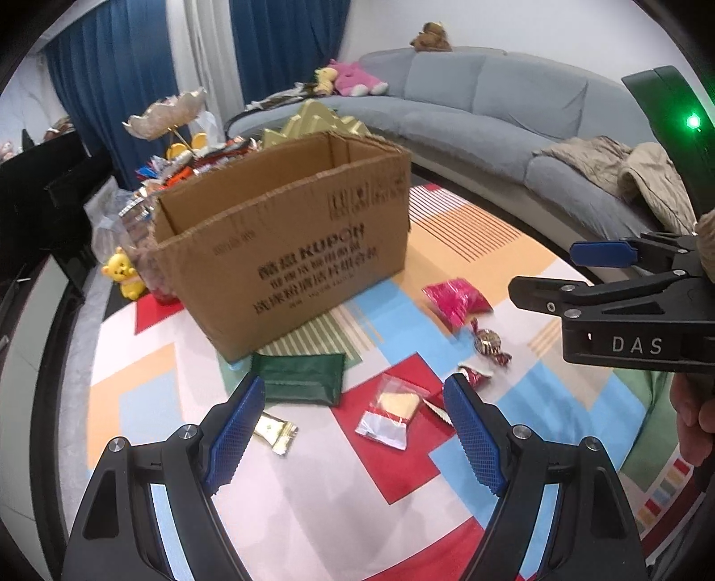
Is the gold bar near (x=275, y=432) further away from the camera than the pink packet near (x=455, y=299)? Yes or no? no
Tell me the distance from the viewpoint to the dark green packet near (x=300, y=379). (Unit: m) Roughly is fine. 0.24 m
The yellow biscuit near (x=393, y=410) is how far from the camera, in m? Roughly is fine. 0.21 m
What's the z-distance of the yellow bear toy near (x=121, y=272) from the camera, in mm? 321 mm
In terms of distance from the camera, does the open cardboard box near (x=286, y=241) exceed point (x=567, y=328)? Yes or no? yes
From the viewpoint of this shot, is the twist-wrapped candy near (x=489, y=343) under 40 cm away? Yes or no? yes
